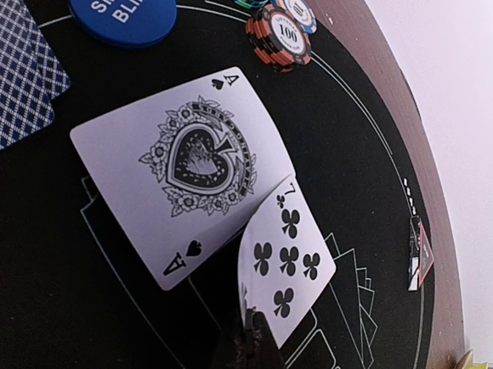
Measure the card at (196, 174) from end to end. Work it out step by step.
Physical size ≈ 6.0 cm
Endpoints: (150, 96), (232, 233)
Size in pixels = √((232 - 150)² + (233 - 96)²) = 160 px
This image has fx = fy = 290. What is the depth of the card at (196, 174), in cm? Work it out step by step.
Distance = focal length · physical size / size in pixels = 290 · 6.0 / 160 = 10.9 cm
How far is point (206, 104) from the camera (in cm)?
11.6
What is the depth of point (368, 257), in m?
0.175
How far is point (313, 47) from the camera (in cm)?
18.7
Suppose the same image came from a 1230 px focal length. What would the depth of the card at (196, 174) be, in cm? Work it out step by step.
Distance = focal length · physical size / size in pixels = 1230 · 6.0 / 160 = 46.1 cm
